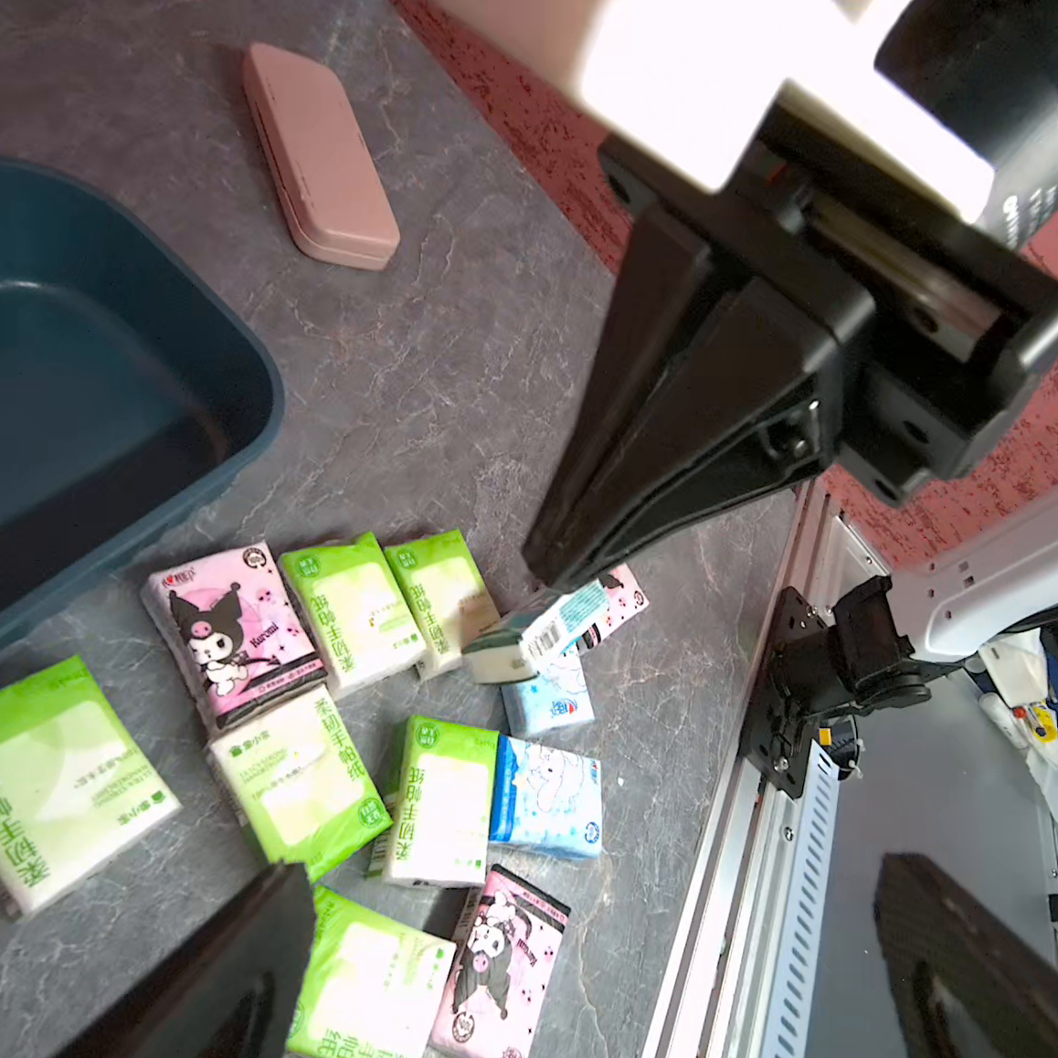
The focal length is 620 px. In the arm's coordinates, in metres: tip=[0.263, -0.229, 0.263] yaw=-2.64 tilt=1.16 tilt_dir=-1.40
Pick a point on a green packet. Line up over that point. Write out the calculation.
Green packet: at (46, 775)
Spot straight below the gripper: (248, 942)
Error right in the image ≈ -0.088 m
Error up in the image ≈ 0.047 m
Image right, in the arm's axes = (cos(yaw), sin(yaw)) = (cos(-2.64), sin(-2.64)) = (-0.877, -0.481)
Image up, in the arm's axes = (-sin(yaw), cos(yaw)) = (0.481, -0.877)
Move = error right × image right + error up × image up = -0.088 × (-0.877, -0.481) + 0.047 × (0.481, -0.877) = (0.100, 0.001) m
Target = tip + move = (0.263, -0.229) + (0.100, 0.001) = (0.363, -0.228) m
Distance to move = √(0.100² + 0.001²) = 0.100 m
Already lined up (within 0.02 m)? 0.100 ≥ 0.02, so no
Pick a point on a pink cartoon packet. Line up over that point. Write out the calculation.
Pink cartoon packet: at (222, 610)
Spot straight below the gripper: (248, 942)
Error right in the image ≈ -0.051 m
Error up in the image ≈ 0.121 m
Image right, in the arm's axes = (cos(yaw), sin(yaw)) = (cos(-2.64), sin(-2.64)) = (-0.877, -0.481)
Image up, in the arm's axes = (-sin(yaw), cos(yaw)) = (0.481, -0.877)
Move = error right × image right + error up × image up = -0.051 × (-0.877, -0.481) + 0.121 × (0.481, -0.877) = (0.103, -0.082) m
Target = tip + move = (0.263, -0.229) + (0.103, -0.082) = (0.366, -0.311) m
Distance to move = √(0.103² + (-0.082)²) = 0.132 m
Already lined up (within 0.02 m)? 0.132 ≥ 0.02, so no
